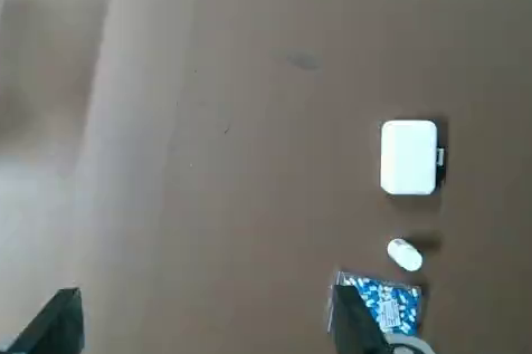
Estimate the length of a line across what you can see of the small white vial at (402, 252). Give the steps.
Actual span ≈ 5.7 cm
Edges: (391, 241), (418, 268)
Span in pixels = √((418 − 391)² + (268 − 241)²) = 38 px
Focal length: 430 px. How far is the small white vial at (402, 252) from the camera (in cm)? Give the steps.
Depth = focal length × actual span / span in pixels = 430 × 5.7 / 38 = 64.5 cm
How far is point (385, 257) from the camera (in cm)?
66.6
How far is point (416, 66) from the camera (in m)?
0.651
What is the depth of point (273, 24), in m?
0.649
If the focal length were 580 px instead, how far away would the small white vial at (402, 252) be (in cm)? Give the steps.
Depth = focal length × actual span / span in pixels = 580 × 5.7 / 38 = 87.0 cm
